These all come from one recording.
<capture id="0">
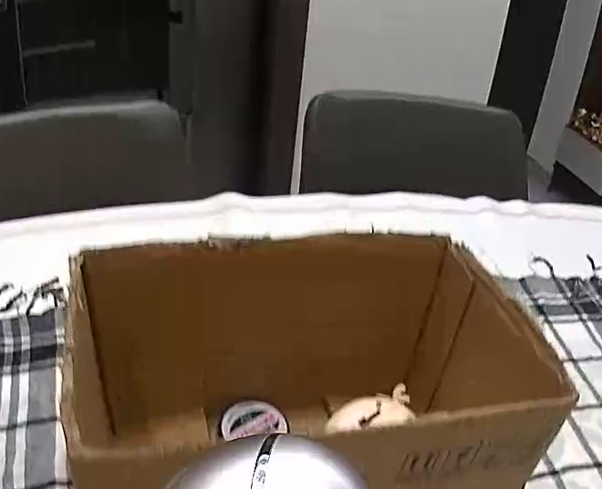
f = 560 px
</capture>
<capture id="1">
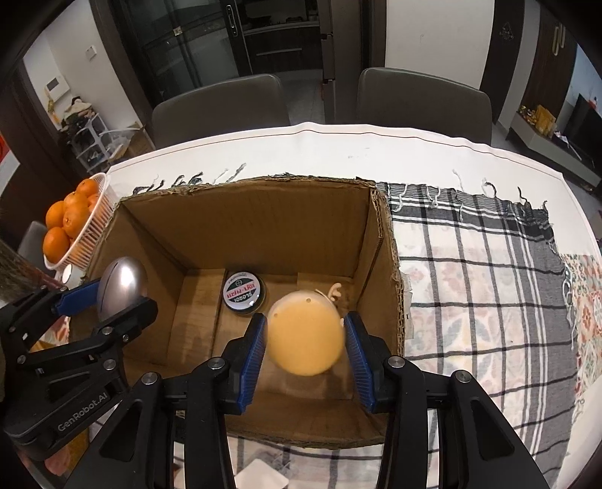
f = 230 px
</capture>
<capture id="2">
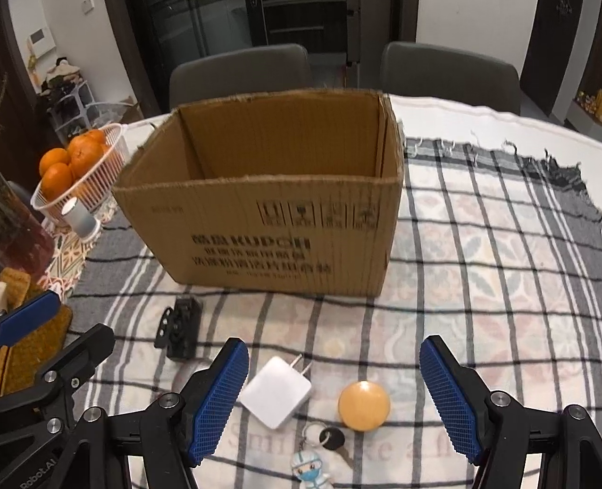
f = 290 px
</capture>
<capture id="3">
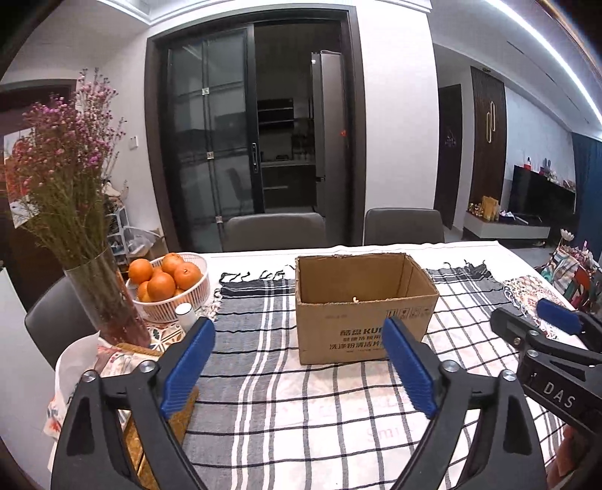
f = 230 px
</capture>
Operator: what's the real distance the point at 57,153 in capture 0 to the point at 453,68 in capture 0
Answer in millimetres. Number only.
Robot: 1254
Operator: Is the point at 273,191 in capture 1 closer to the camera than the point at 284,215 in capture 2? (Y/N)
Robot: Y
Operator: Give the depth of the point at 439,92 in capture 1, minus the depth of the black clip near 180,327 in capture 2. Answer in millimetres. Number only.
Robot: 108
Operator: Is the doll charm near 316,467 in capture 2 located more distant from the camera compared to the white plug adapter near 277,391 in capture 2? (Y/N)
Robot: N
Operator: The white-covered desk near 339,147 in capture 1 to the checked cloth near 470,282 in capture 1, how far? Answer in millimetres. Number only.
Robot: 312
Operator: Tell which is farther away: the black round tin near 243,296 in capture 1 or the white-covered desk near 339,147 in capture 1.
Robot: white-covered desk
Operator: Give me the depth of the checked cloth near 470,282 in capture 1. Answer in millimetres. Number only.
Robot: 244
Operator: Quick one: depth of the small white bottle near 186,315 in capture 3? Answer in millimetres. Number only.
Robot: 428
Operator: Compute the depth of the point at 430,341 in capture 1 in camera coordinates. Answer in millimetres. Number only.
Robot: 221
